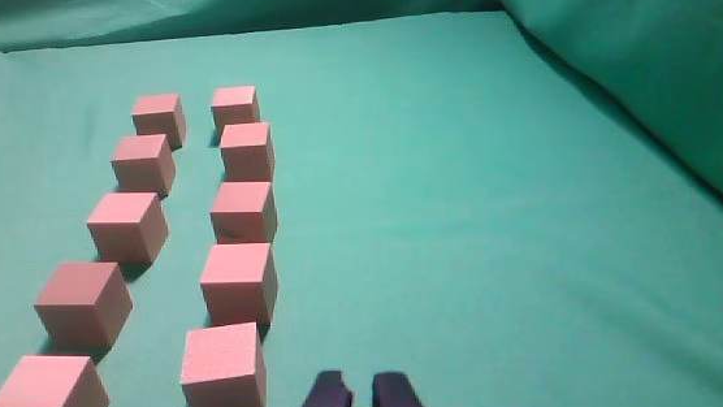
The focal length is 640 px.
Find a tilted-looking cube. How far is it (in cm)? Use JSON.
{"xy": [82, 307], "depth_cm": 29.8}
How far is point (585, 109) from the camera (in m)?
0.485
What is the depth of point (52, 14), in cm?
65.9
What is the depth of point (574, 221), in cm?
37.3
